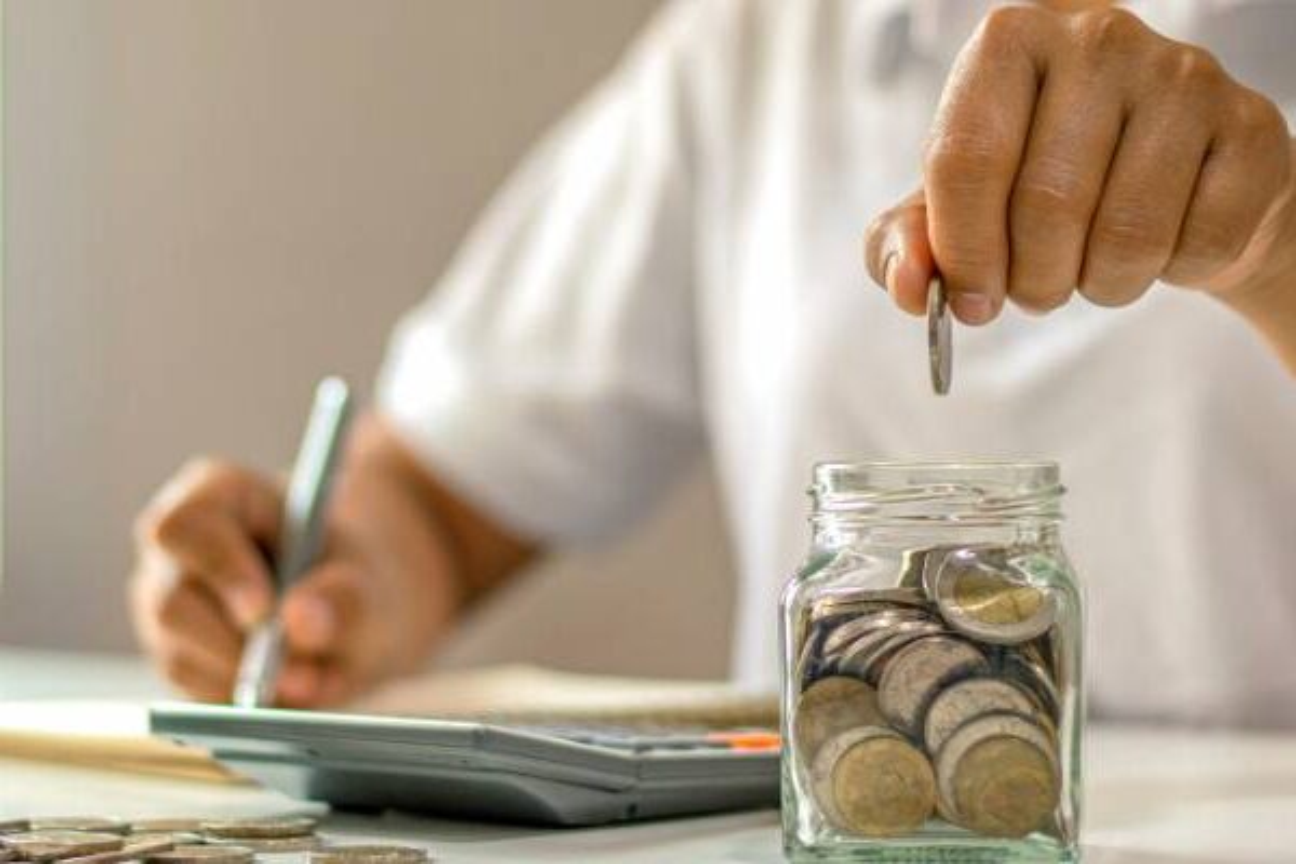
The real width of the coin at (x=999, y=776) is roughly 2.4 centimetres.
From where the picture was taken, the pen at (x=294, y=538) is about 109.9 centimetres away.
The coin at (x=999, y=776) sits 63.5 centimetres from the camera.
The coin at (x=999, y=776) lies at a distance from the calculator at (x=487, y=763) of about 11.5 centimetres.
